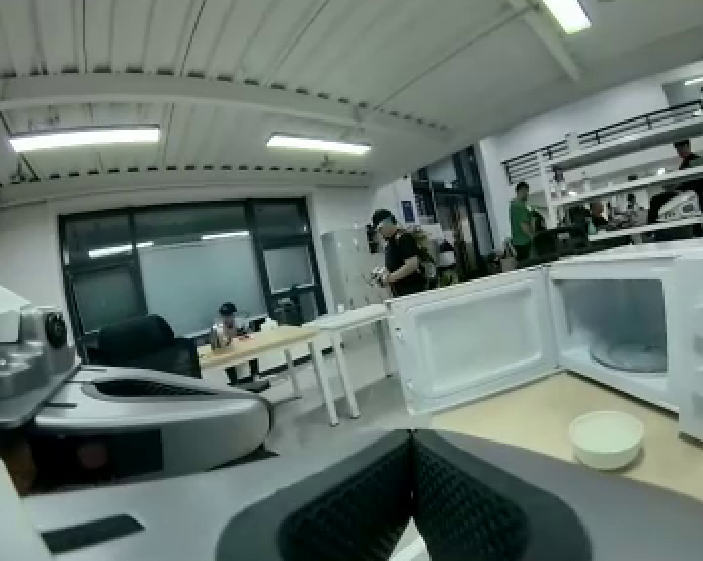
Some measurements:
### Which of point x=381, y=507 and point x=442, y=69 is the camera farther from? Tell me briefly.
Between point x=381, y=507 and point x=442, y=69, the object deeper in the scene is point x=442, y=69.

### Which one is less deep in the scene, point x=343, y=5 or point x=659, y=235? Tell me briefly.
Comparing point x=343, y=5 and point x=659, y=235, the smaller distance from the camera belongs to point x=343, y=5.

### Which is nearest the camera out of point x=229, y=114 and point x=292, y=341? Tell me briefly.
Of point x=229, y=114 and point x=292, y=341, the shallower in depth is point x=292, y=341.

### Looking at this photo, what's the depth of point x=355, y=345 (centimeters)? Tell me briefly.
Point x=355, y=345 lies at roughly 475cm from the camera.

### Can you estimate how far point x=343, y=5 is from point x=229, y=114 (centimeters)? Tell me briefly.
A string stretched from point x=229, y=114 to point x=343, y=5 would measure 163cm.

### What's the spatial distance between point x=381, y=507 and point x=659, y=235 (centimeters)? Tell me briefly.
The actual distance between point x=381, y=507 and point x=659, y=235 is close to 380cm.

